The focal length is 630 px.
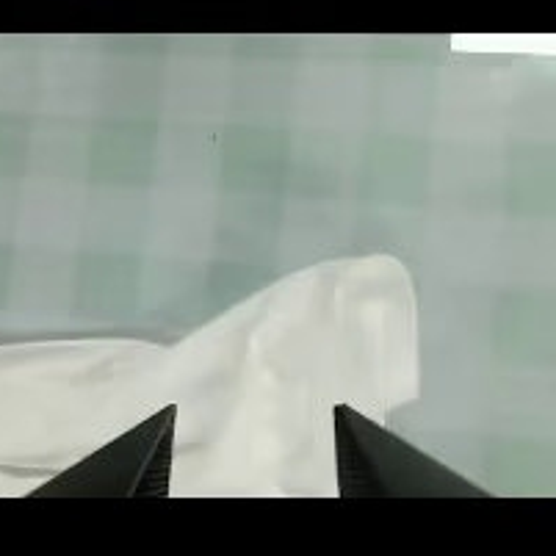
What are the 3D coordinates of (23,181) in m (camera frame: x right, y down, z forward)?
(-0.150, -0.057, 0.371)

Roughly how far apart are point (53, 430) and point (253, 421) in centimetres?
11.5

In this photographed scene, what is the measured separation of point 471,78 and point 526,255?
0.10 metres

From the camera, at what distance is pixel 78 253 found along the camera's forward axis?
365 millimetres

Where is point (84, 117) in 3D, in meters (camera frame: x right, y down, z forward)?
(-0.115, -0.096, 0.377)

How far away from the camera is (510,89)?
0.36 metres

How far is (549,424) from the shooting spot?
33.1 cm

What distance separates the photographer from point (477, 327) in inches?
13.41

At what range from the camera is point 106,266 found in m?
0.36

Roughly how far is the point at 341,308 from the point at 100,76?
0.651 feet

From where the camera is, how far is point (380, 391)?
0.34 m

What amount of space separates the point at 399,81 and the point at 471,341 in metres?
0.15

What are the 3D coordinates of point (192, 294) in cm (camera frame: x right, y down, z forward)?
(-4.8, 0.9, 35.6)

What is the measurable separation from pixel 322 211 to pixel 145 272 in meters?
0.11

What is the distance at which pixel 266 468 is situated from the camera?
1.121ft

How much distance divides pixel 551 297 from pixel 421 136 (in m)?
0.11

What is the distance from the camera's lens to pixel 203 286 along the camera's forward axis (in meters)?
0.36

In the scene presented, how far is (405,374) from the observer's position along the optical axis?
34.0 centimetres
